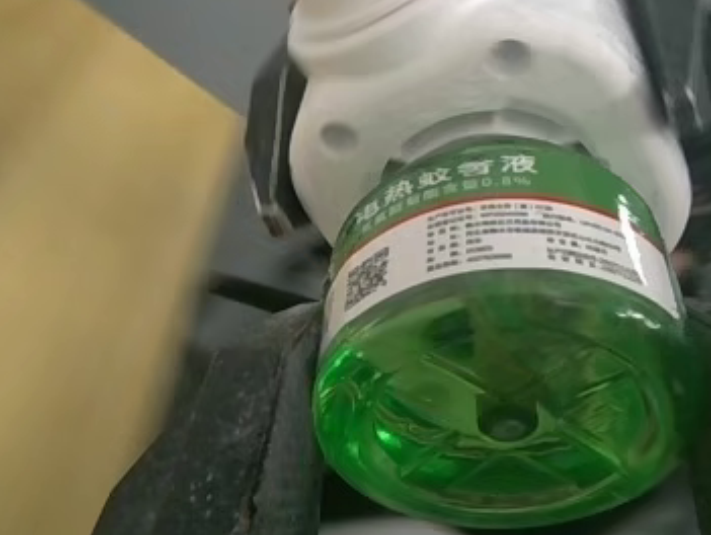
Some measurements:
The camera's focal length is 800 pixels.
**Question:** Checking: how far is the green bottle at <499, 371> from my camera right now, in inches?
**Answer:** Looks like 3.2in.

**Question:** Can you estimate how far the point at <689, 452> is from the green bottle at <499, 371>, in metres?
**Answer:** 0.024m

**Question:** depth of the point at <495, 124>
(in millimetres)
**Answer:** Looks like 104mm.

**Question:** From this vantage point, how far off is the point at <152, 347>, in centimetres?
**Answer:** Estimated at 36.5cm.

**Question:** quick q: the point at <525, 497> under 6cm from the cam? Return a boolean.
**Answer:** false

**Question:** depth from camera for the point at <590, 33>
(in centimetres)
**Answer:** I'd estimate 9.6cm.

